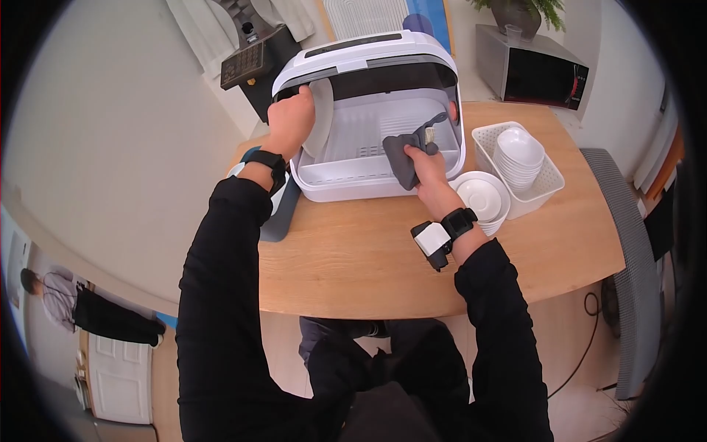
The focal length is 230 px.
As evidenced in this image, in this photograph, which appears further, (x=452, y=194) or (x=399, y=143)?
(x=399, y=143)

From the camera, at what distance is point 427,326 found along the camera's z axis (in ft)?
1.870

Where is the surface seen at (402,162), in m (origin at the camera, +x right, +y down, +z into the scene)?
(0.096, -0.089, 0.368)

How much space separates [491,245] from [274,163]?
30.5 cm

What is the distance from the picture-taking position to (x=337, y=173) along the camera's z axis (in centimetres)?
51.0

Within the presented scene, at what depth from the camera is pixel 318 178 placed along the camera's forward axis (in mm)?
517

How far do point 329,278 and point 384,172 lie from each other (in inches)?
9.95

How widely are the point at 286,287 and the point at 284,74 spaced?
43.3cm

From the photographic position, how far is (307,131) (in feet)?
1.145

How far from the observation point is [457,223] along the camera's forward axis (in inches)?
11.00

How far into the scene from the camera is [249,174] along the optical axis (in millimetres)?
273

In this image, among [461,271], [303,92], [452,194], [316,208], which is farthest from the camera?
[316,208]

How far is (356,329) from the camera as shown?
806 mm

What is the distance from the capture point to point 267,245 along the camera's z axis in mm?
528

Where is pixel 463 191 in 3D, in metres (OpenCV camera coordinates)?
(0.211, -0.043, 0.364)

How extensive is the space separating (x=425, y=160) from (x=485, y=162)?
0.172 meters

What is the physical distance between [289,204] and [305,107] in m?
0.255

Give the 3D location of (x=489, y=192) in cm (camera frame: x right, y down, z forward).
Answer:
(25.7, -4.0, 34.4)

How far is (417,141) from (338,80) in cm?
28.7

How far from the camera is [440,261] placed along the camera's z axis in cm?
29.4

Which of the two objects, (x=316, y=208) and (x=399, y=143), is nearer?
(x=399, y=143)

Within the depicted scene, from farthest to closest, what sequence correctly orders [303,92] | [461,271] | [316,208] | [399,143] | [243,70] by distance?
1. [243,70]
2. [316,208]
3. [399,143]
4. [303,92]
5. [461,271]

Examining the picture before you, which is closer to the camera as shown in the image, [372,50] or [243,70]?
[372,50]
